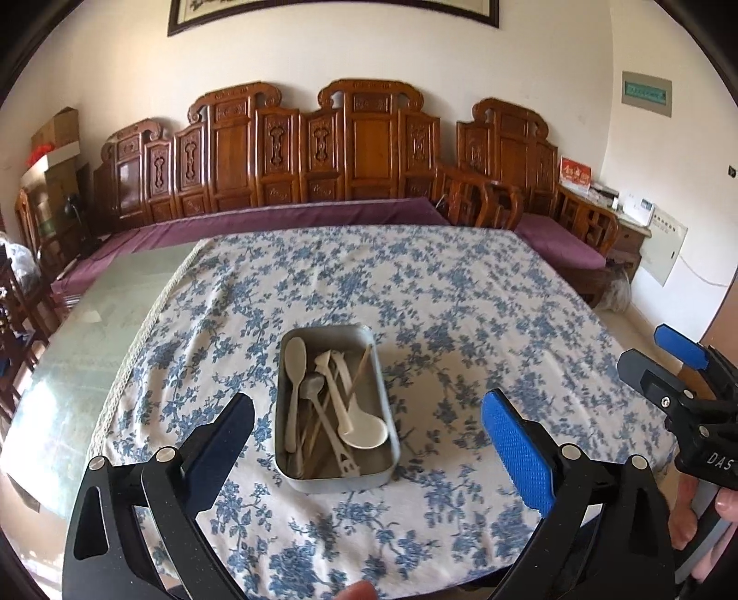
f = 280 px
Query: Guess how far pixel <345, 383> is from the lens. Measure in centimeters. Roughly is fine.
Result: 35 centimeters
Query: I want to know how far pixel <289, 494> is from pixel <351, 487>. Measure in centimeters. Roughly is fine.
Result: 7 centimeters
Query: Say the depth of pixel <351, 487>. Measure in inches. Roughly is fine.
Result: 10 inches
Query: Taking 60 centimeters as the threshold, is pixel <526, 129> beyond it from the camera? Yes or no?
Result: Yes
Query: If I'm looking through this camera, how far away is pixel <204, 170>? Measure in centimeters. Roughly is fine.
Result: 115 centimeters
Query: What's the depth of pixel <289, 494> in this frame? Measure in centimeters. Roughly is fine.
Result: 25 centimeters
